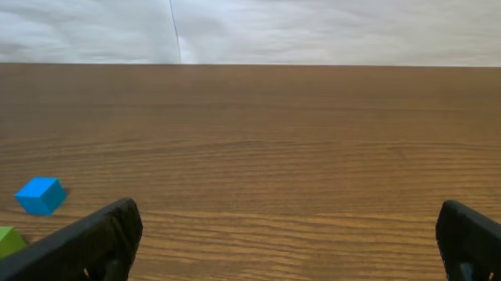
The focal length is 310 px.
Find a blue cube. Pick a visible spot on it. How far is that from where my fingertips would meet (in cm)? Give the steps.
Where the fingertips would meet: at (286, 215), depth ≈ 9.9 cm
Blue cube: at (39, 196), depth ≈ 29.9 cm
Ahead = object depth − fingertip depth = 29.9 − 9.9 = 20.0 cm
Right of the fingertips ≈ -24.2 cm
Down from the fingertips ≈ 4.3 cm
Total distance = √(ahead² + right² + down²) = √(20.0² + (-24.2)² + 4.3²) = 31.7 cm
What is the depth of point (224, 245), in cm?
28.4
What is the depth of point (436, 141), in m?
0.42
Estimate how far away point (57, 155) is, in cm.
39.2
